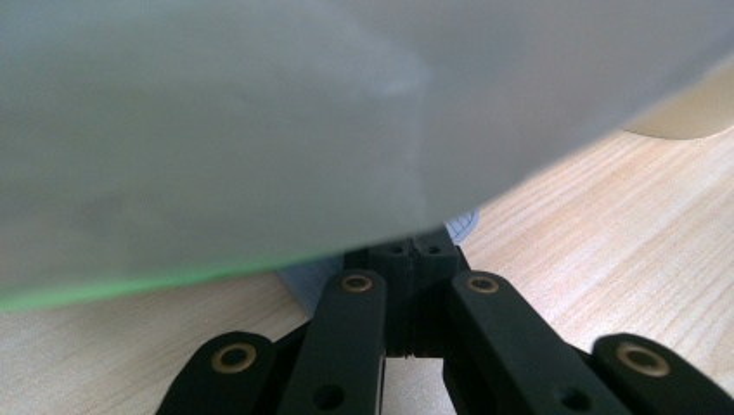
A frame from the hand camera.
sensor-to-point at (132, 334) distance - 103 mm
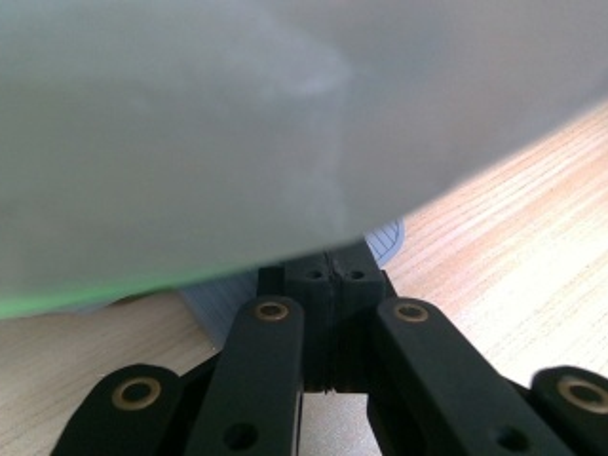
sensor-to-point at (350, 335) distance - 83 mm
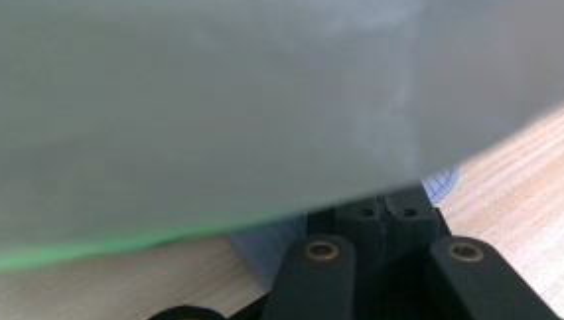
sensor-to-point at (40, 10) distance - 121 mm
